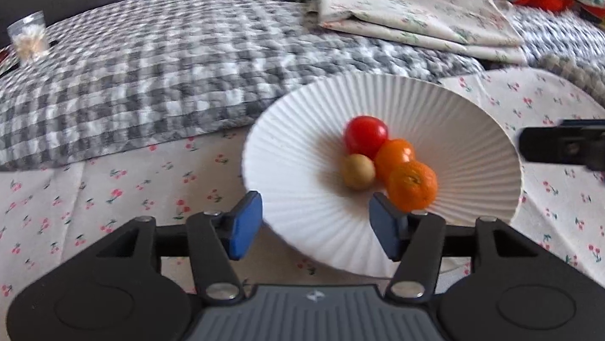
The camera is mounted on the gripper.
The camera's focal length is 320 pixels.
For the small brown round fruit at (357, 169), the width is 2.7 cm.
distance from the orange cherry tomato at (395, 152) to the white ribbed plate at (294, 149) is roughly 8.3 cm
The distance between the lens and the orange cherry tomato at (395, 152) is 24.4 cm.
